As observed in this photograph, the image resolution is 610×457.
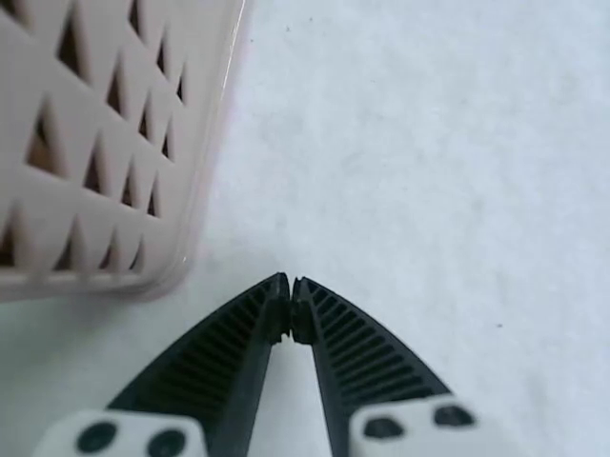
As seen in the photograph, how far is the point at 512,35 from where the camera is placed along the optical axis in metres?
0.152

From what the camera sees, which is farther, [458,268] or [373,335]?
[458,268]

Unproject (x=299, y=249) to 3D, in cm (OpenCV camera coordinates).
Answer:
(-0.6, 0.7, 14.2)

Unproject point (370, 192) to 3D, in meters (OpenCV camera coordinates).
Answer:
(0.018, -0.012, 0.146)

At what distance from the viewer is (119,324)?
0.448 ft

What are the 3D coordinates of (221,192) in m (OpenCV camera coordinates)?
(-0.032, -0.012, 0.142)

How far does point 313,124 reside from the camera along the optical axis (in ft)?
0.482

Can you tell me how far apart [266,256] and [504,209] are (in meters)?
0.083

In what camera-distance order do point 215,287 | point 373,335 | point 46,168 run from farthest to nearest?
1. point 215,287
2. point 373,335
3. point 46,168

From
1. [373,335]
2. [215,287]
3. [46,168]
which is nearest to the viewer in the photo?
[46,168]

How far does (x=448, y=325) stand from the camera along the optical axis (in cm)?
14.3

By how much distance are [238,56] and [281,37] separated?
0.054 feet

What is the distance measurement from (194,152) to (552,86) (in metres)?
0.123

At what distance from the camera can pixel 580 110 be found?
0.149 meters

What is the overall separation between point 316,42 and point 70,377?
0.447 feet

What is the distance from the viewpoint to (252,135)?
0.145 m

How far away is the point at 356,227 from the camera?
0.474 feet

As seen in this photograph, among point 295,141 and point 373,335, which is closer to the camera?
point 373,335

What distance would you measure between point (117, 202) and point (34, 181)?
2.3 cm

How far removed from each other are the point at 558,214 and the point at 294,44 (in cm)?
10.8

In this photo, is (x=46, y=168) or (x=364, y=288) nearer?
(x=46, y=168)

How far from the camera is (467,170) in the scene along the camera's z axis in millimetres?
149

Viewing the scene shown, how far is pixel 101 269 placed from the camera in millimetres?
86
